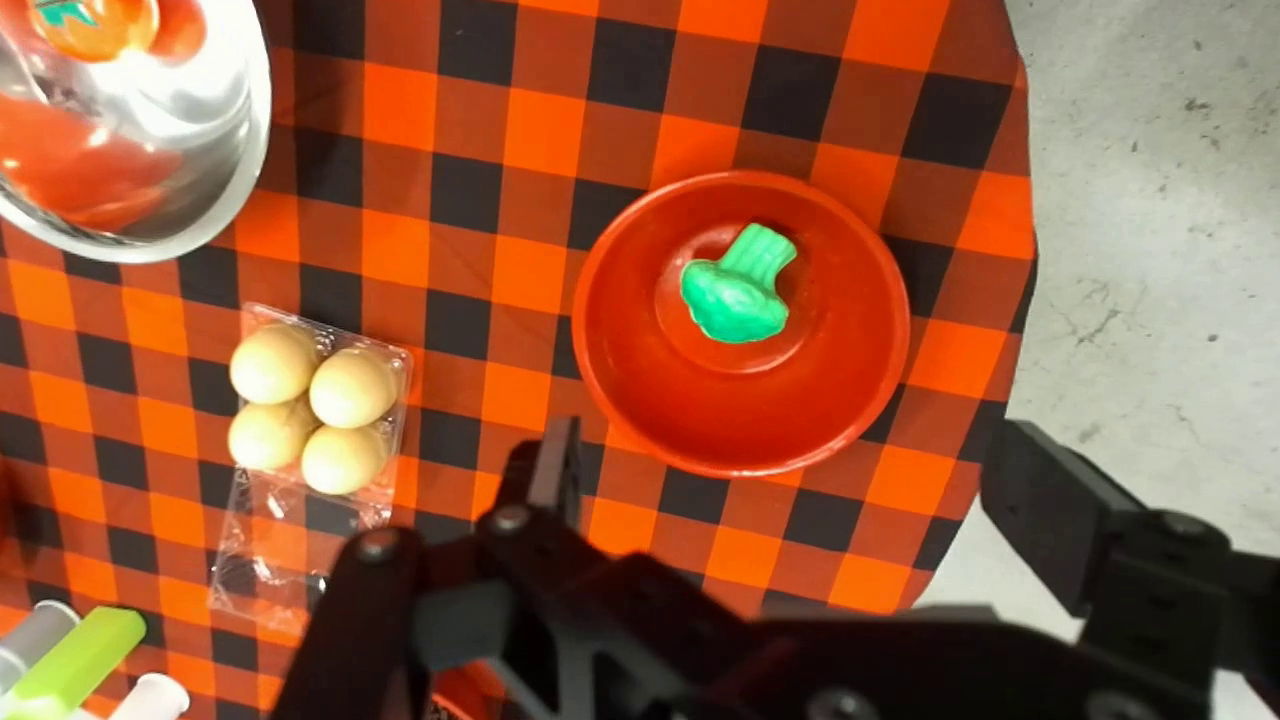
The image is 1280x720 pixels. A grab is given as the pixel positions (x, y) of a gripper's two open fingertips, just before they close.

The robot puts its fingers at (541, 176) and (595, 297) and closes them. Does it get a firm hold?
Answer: No

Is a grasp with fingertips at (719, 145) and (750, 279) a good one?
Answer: No

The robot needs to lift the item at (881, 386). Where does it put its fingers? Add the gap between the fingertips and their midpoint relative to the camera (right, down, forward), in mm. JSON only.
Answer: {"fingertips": [[567, 296], [706, 311]], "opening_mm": 75, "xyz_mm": [-3, -31, 393]}

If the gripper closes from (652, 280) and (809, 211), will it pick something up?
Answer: No

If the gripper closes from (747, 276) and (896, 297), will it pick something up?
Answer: No

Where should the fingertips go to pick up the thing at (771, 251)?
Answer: [[663, 274], [809, 287]]

